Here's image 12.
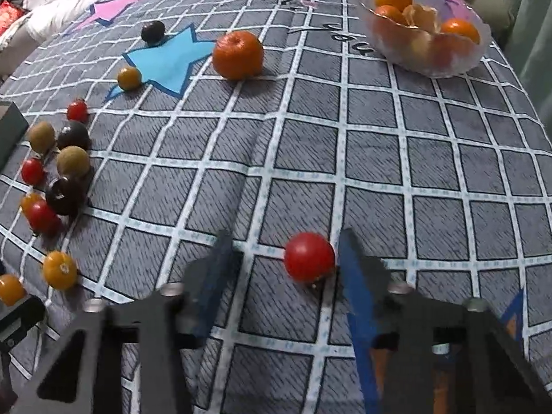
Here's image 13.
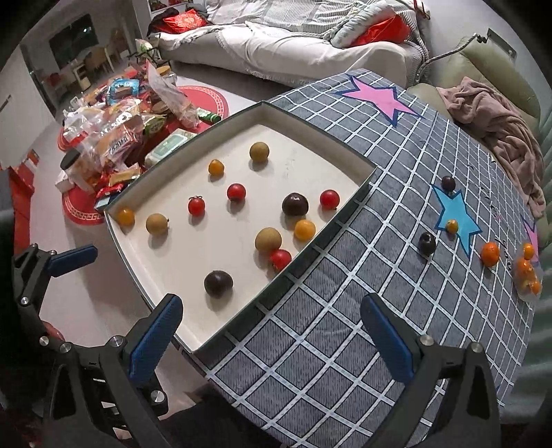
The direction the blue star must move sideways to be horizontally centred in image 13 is left.
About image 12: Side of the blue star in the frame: left.
